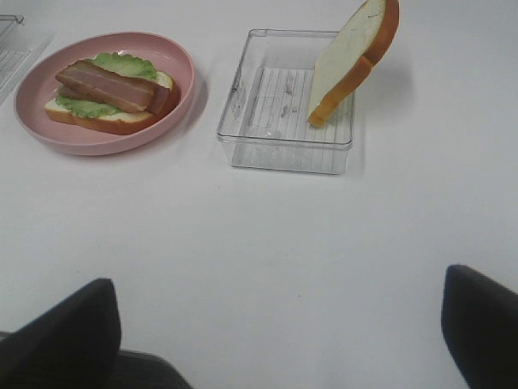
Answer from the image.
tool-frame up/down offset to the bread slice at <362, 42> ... up: 2.2 inches
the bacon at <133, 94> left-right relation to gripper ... left
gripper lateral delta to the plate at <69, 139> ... left: 8.6 inches
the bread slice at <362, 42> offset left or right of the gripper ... right: 3.6 inches
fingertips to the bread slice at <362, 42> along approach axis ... 13.1 inches
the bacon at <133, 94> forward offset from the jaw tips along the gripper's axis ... 14.9 inches
